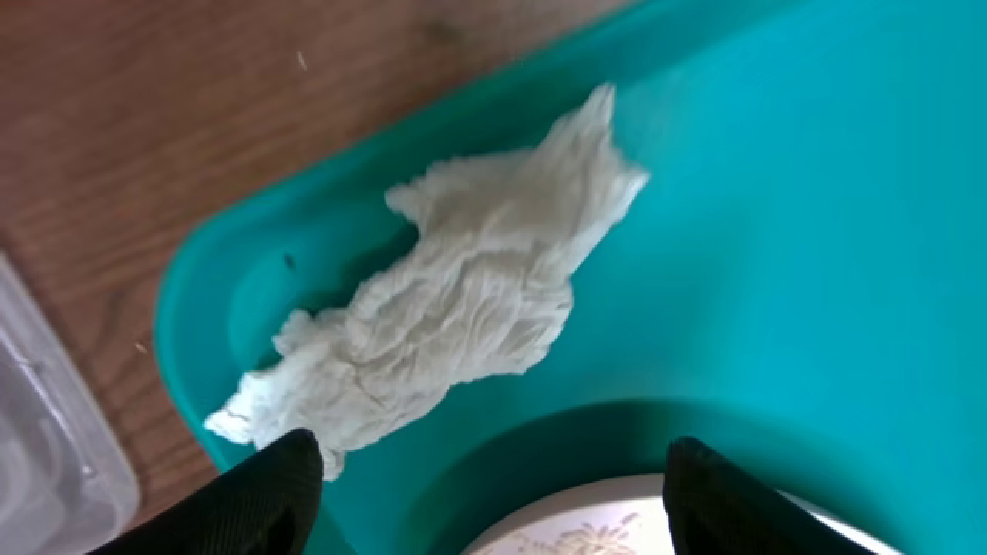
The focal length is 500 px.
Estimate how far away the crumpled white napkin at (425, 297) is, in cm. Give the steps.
True span ≈ 14.9 cm
Edge pixels: (204, 423), (647, 172)
Span in the image = sqrt((647 - 204)^2 + (423 - 172)^2) = 509 px
Depth = focal length * true span / span in the image = 500 * 14.9 / 509 = 14.6 cm
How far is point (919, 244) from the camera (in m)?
0.13
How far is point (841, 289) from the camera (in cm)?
13.9
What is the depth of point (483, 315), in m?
0.14
